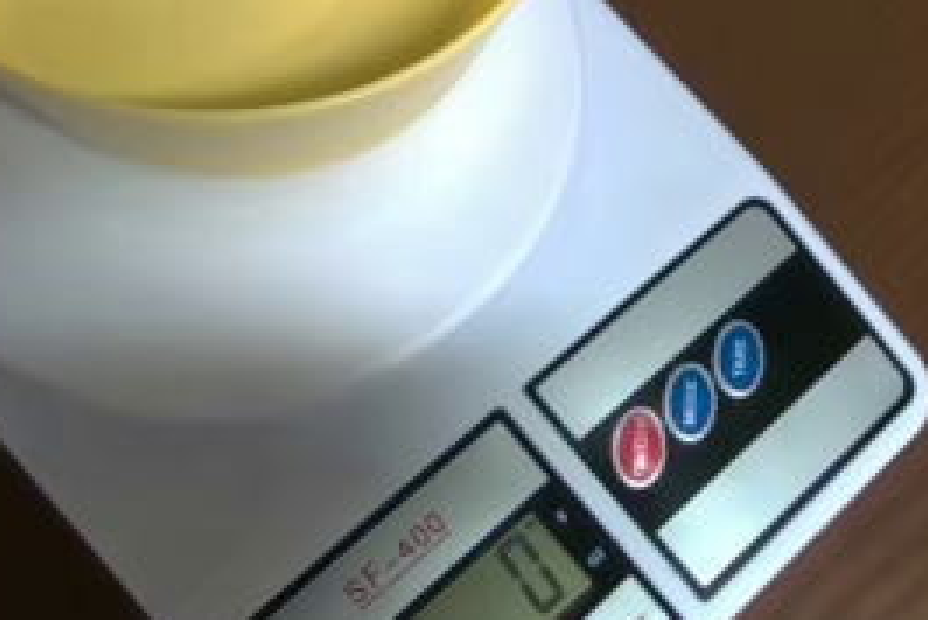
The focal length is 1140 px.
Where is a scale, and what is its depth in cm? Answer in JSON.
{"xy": [446, 401], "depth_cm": 21.8}
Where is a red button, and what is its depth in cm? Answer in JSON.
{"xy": [642, 439], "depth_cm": 22.6}
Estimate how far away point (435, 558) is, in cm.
21.2
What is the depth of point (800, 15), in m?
0.282
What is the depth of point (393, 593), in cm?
20.9
